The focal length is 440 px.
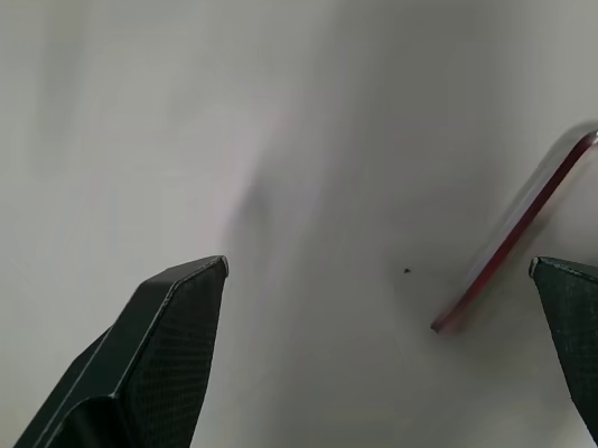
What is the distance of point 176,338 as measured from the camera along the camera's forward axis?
0.07 meters

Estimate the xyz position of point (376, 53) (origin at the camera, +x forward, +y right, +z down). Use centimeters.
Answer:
(13.4, 2.4, -5.1)

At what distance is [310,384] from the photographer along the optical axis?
122 mm

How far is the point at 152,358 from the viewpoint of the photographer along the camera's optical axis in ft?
0.21

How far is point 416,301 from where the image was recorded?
0.385ft

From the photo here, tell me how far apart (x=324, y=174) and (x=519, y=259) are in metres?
0.06

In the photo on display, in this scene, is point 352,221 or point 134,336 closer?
point 134,336

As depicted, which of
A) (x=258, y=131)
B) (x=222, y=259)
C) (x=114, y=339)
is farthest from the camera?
(x=258, y=131)

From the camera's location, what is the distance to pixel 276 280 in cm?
13.4

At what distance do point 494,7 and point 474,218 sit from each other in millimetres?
61

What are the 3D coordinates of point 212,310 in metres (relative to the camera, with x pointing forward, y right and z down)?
(0.092, -0.018, 0.018)

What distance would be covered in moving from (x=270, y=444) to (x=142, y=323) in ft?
0.23

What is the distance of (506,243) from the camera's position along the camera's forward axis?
11.1cm

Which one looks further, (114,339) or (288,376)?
(288,376)

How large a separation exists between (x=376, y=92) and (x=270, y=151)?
0.04 m

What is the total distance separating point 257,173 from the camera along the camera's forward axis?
142 mm

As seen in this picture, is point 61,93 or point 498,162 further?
point 61,93

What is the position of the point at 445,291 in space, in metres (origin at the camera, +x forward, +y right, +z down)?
(0.114, 0.038, 0.018)

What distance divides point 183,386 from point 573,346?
0.07 meters

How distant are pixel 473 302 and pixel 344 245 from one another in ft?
0.13

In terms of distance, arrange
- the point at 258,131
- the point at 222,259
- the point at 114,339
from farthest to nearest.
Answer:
the point at 258,131 → the point at 222,259 → the point at 114,339

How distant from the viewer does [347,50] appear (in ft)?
0.45

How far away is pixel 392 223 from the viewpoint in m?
0.12
